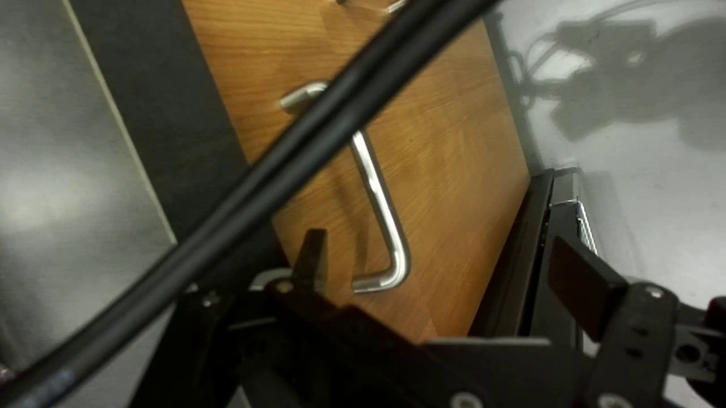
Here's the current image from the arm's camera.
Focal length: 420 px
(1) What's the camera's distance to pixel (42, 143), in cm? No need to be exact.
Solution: I'd estimate 13 centimetres.
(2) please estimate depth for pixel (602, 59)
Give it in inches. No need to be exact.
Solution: Pixel (602, 59) sits about 32 inches away.
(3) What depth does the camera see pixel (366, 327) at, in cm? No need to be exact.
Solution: Estimated at 9 centimetres.
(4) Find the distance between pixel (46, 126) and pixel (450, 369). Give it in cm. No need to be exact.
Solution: ~13 centimetres
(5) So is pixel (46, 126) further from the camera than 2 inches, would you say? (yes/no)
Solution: yes
